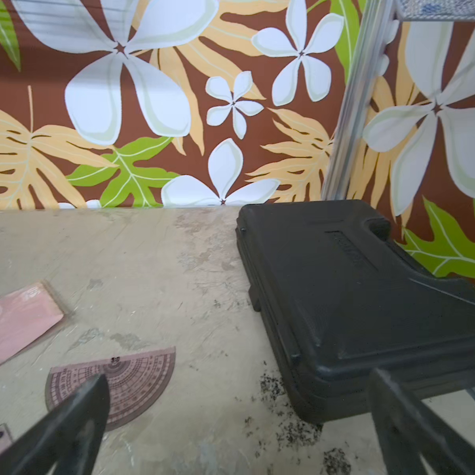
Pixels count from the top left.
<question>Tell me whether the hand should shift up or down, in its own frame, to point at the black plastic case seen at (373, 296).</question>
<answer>You'd move down.</answer>
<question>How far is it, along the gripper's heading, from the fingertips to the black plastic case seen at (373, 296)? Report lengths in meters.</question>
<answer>It's 0.115 meters.</answer>
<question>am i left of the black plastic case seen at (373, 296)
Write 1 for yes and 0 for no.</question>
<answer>1</answer>
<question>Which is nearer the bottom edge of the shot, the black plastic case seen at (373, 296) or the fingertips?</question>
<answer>The fingertips are closer to the bottom edge than the black plastic case seen at (373, 296).</answer>
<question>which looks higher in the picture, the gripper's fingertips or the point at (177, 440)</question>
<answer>In the picture, the gripper's fingertips appear higher than the point at (177, 440).</answer>
